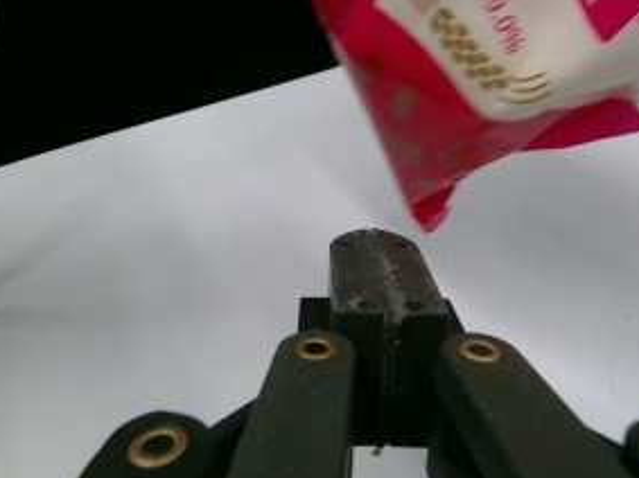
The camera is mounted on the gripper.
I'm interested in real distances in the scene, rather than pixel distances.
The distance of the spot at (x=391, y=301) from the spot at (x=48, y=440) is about 16.7 centimetres.
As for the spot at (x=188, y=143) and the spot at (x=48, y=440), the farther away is the spot at (x=188, y=143).
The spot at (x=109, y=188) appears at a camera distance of 33.0 centimetres.
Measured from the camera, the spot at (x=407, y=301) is 8.2 centimetres away.
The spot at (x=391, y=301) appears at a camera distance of 8.3 centimetres.
